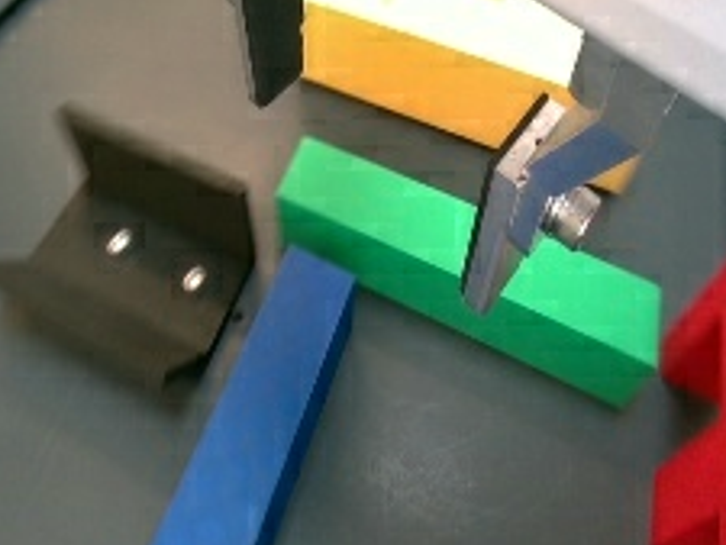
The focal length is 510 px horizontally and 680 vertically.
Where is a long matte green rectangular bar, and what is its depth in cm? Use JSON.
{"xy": [592, 324], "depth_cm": 24.2}
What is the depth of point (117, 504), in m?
0.24
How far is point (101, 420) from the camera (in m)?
0.26
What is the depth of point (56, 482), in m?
0.24
